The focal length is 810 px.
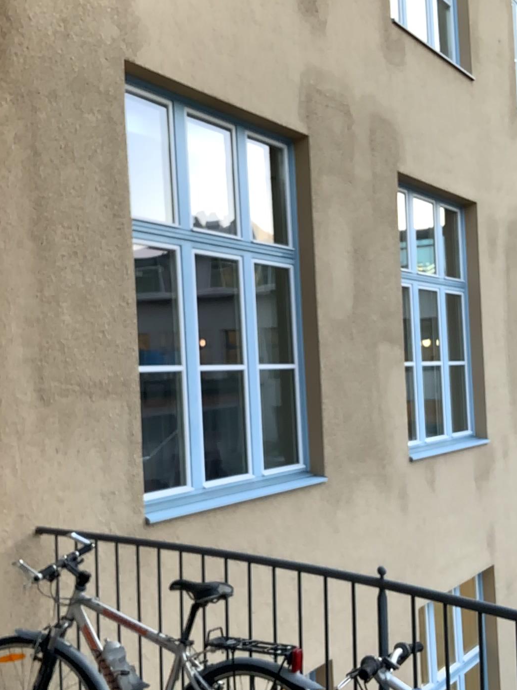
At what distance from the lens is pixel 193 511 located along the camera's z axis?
4.86 meters

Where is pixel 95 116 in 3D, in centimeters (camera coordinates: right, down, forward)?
(-85, -119, 429)

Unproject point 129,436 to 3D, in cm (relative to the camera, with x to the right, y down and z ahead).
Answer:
(-69, 49, 434)

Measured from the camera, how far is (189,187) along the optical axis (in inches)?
199

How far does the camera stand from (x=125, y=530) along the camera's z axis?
4.22m

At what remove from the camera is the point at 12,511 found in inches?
145

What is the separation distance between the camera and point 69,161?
4114 mm

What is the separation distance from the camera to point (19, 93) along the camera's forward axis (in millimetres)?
3875

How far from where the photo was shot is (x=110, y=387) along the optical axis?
4273 millimetres

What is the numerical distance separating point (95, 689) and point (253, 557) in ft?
3.47

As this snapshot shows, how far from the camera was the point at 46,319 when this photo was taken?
3.93 m

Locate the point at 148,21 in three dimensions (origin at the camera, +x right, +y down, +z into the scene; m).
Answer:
(-0.62, -1.82, 4.64)

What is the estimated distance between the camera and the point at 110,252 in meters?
4.31
